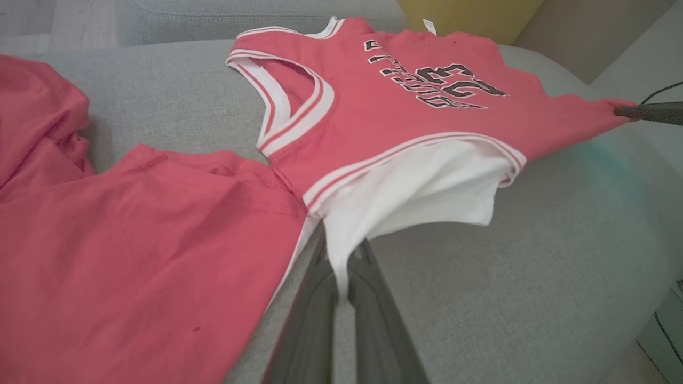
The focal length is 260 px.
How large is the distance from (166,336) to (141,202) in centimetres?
7.9

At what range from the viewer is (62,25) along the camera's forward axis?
0.776 meters

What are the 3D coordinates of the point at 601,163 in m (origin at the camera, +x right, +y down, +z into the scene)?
(0.354, -0.055, 0.340)

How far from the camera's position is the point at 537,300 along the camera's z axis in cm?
21.1

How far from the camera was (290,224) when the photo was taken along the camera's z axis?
176 millimetres

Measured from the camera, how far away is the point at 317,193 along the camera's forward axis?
16.6 cm

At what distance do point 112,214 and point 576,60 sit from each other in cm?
93.2

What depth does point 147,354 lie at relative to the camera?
0.393 ft

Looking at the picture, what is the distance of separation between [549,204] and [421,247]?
16.9cm

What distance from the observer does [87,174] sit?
158mm

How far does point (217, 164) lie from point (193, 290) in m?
0.086

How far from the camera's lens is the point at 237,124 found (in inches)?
8.68

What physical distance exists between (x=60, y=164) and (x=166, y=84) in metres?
0.126

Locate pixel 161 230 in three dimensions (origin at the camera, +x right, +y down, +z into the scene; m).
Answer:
(-0.106, 0.016, 0.152)

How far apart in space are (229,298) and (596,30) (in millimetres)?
905

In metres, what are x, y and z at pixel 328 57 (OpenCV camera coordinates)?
(-0.015, -0.166, 0.292)

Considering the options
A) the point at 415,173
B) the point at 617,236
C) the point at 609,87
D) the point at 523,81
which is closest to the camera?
the point at 415,173

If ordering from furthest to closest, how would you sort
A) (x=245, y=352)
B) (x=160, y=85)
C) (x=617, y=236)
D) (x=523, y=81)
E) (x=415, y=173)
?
(x=523, y=81)
(x=617, y=236)
(x=160, y=85)
(x=245, y=352)
(x=415, y=173)

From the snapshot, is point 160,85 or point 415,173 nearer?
point 415,173

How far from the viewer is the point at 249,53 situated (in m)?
0.266

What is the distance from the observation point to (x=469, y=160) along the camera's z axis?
0.475 ft

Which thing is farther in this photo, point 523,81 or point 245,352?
point 523,81

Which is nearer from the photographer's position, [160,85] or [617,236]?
[160,85]
